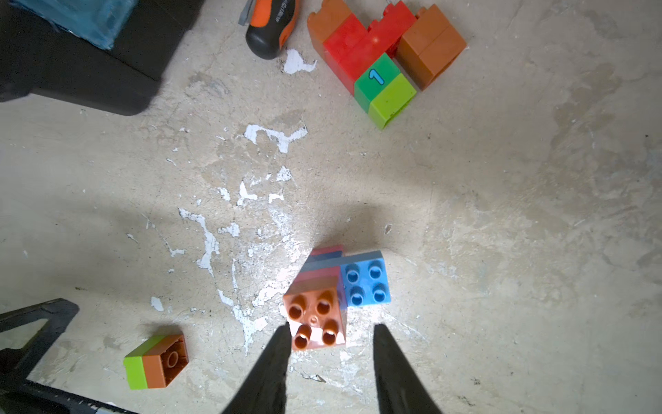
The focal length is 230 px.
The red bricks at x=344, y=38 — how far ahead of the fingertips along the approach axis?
I'd say 15.4 cm.

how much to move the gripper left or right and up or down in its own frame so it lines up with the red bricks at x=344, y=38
It's 1.0 cm to the right and 11.6 cm up.

